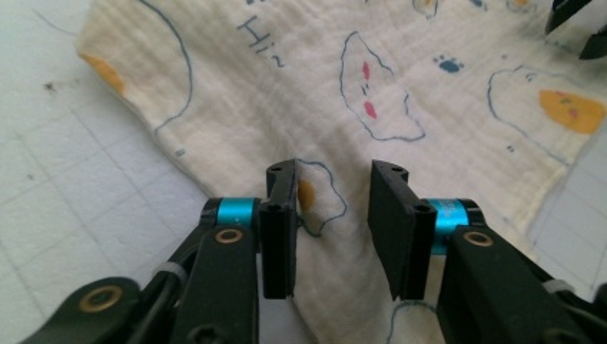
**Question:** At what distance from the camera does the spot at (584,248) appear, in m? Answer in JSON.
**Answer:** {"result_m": 0.128}

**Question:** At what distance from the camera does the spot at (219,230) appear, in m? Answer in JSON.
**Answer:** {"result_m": 0.071}

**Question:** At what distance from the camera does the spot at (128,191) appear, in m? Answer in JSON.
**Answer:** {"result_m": 0.111}

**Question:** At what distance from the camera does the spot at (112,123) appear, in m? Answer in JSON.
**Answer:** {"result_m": 0.124}

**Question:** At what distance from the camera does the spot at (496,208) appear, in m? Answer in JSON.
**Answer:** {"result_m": 0.117}

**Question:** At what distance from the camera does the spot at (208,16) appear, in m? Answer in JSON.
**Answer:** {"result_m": 0.114}

